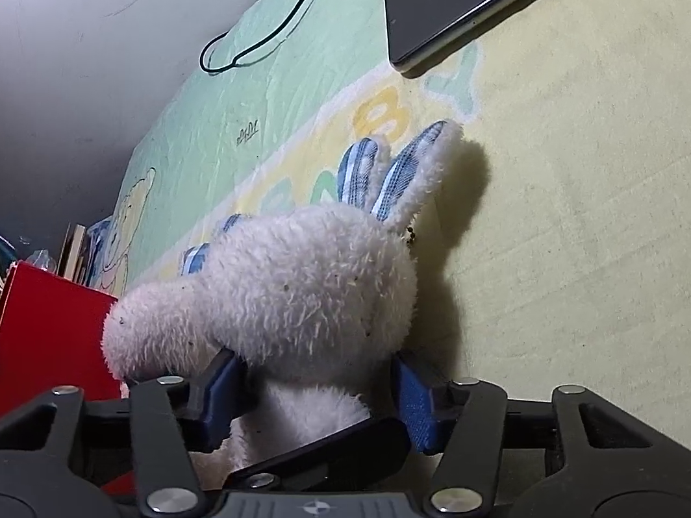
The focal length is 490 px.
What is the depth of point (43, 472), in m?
0.055
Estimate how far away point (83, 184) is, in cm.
82.4
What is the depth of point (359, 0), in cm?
30.7
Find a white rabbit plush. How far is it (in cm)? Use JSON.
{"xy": [310, 293], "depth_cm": 12.3}
